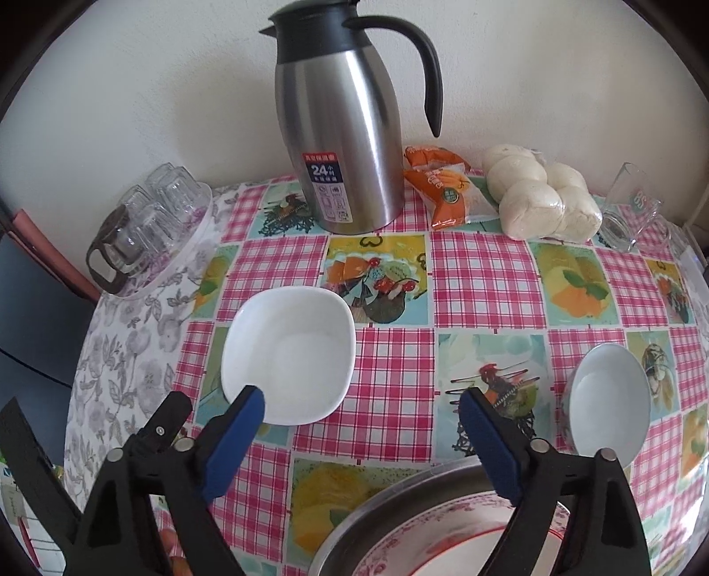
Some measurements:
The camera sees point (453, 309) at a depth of 10.0 in.
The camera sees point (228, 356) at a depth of 8.0 in.
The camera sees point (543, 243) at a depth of 10.8 in.
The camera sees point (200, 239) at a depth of 14.6 in.
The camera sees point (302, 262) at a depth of 12.2 in.
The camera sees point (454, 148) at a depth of 13.9 in.
